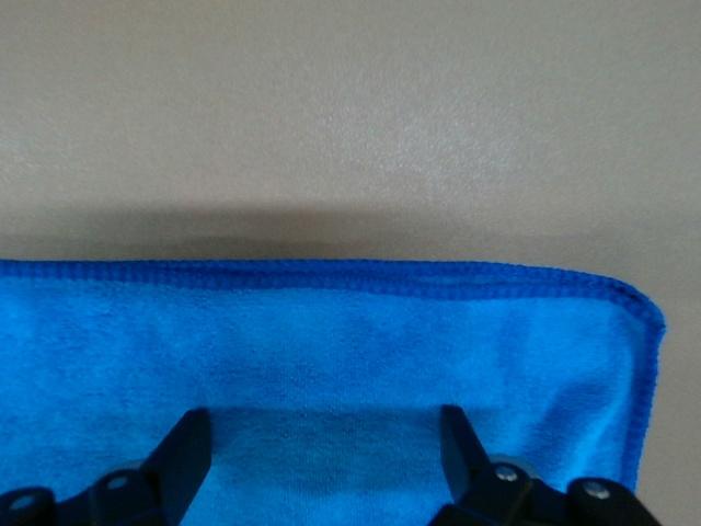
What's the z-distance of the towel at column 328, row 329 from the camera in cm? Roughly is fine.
around 14cm

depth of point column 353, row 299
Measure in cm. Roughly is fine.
around 14cm

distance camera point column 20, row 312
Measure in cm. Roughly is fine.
around 14cm

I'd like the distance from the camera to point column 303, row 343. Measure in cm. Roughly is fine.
around 14cm

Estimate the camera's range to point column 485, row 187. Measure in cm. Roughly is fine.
around 14cm

